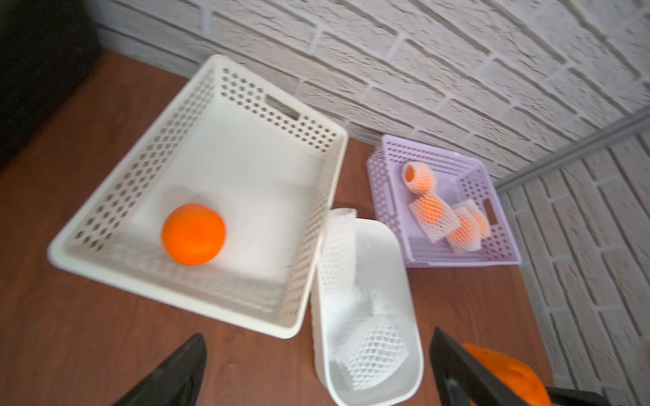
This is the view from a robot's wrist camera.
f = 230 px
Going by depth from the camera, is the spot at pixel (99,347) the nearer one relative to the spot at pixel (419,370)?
Yes
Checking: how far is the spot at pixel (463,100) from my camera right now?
501 mm
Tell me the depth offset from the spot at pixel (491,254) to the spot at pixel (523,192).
148 mm
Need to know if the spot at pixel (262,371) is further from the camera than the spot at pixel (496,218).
No
